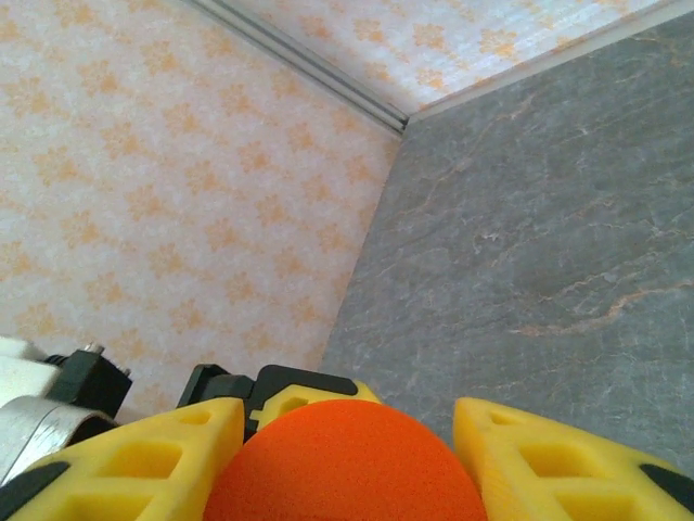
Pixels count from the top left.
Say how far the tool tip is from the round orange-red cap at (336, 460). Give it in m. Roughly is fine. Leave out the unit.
0.02
